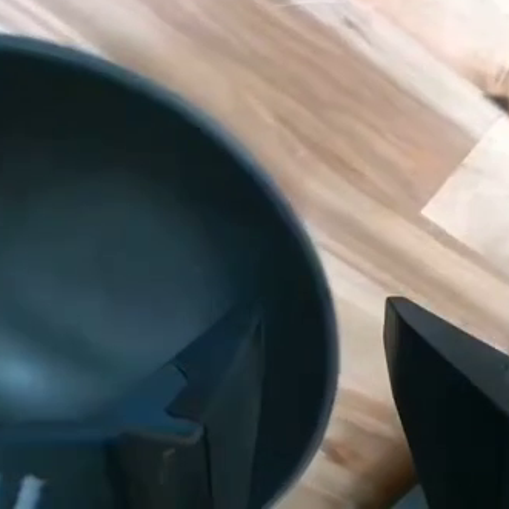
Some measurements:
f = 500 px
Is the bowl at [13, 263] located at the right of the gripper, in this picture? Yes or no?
No.

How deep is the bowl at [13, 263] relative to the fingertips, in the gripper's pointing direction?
0.056 m.

